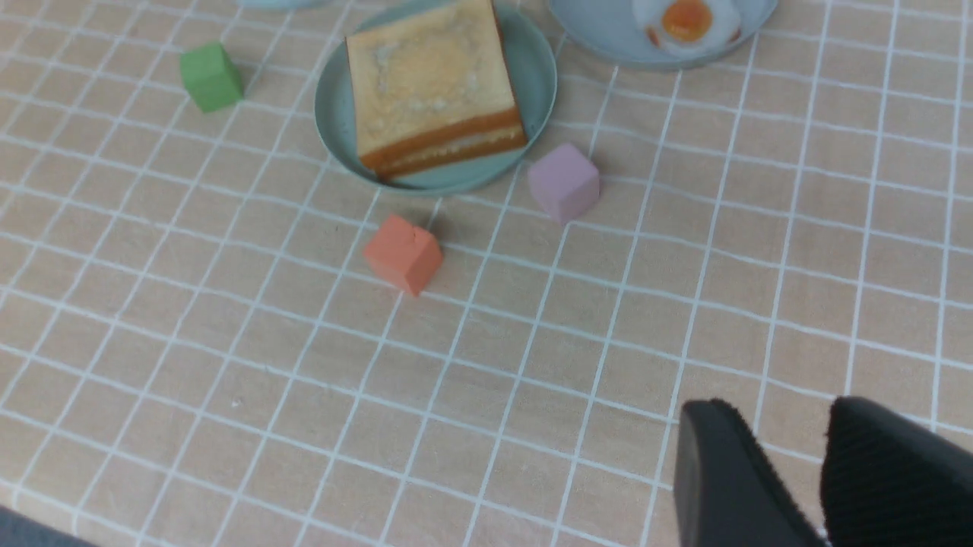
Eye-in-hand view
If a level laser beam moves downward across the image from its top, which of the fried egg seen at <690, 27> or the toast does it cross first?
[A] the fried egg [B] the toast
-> A
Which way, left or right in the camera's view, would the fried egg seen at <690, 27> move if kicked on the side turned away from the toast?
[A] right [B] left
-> B
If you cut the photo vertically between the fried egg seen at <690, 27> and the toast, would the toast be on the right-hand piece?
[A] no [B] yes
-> A
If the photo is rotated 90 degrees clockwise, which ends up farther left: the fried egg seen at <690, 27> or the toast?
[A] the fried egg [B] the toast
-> B
